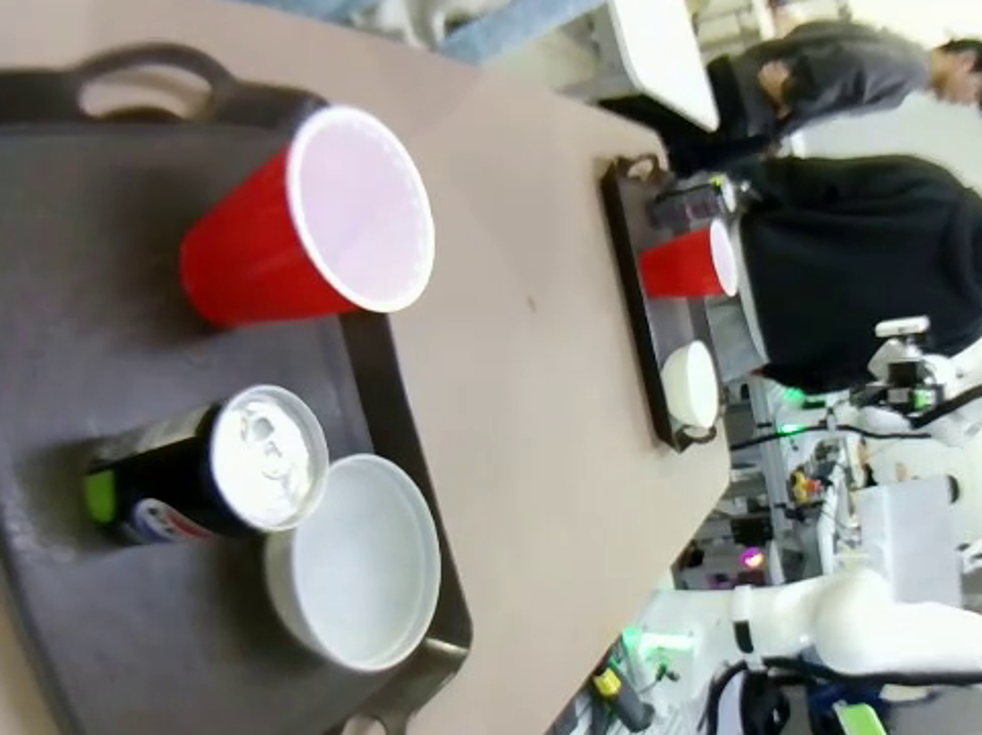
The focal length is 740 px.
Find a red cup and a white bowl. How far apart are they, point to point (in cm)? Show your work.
Red cup: at (693, 264), depth ≈ 90.5 cm
White bowl: at (352, 574), depth ≈ 41.1 cm
Difference across the image ≈ 41.4 cm
Depth difference = 90.5 - 41.1 = 49.4 cm
Distance = √(difference across the image² + depth difference²) = √(41.4² + 49.4²) = 64.5 cm
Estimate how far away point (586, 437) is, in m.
0.768
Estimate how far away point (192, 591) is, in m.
0.344
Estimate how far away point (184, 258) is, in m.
0.341
